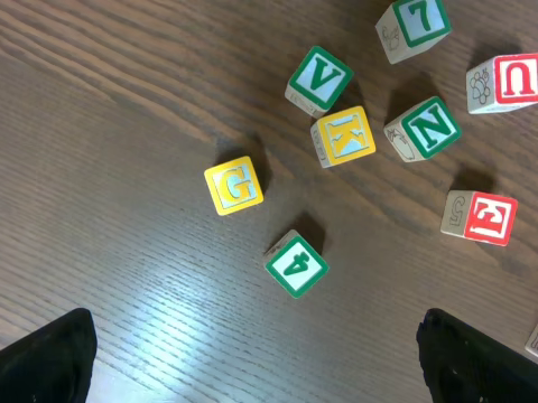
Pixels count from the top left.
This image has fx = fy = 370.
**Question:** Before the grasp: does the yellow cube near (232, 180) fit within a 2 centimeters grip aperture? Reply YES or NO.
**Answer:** NO.

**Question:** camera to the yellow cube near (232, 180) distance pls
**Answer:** 22.5 centimeters.

